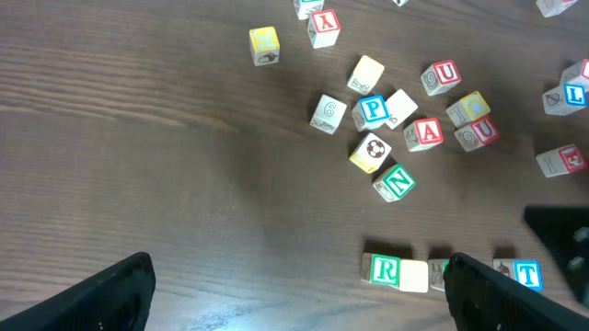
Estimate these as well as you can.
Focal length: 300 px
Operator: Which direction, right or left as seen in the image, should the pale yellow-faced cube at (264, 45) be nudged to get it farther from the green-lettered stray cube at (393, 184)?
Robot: left
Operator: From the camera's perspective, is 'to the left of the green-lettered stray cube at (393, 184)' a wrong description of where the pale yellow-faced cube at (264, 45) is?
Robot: no
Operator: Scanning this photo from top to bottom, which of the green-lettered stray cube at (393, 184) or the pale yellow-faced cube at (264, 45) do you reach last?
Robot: the green-lettered stray cube
